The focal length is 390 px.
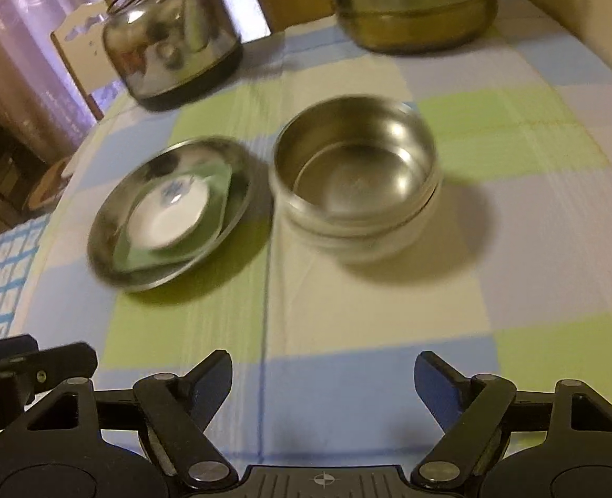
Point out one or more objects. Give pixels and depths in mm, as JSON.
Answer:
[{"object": "steel plate", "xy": [114, 226], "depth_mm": 420}, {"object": "white bowl", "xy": [393, 242], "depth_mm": 258}, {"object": "steel bowl", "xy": [356, 163], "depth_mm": 304}, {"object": "green square plate", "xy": [220, 195], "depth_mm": 413}, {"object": "small white flowered dish", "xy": [167, 216], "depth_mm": 423}, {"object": "steel kettle", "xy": [167, 47], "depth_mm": 521}]

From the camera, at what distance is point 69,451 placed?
0.054 metres

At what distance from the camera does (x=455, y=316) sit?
0.261 meters

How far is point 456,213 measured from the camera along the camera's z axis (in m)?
0.312

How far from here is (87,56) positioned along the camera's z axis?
1.359 metres

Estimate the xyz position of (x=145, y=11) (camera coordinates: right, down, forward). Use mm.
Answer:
(-247, -360, 482)

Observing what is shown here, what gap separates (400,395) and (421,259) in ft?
0.355

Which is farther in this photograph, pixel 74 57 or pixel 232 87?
pixel 74 57

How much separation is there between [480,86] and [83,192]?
0.575 metres

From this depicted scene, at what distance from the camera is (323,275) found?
0.319 metres

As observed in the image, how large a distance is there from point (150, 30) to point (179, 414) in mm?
601

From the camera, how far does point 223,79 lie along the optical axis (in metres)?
0.600

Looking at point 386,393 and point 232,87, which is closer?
point 386,393

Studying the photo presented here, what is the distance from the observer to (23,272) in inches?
38.43

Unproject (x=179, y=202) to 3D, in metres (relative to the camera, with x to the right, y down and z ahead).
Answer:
(-0.143, -0.052, 0.426)

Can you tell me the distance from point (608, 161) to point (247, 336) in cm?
37.1

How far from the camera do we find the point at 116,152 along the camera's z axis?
0.575 meters

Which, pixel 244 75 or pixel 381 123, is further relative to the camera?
pixel 244 75
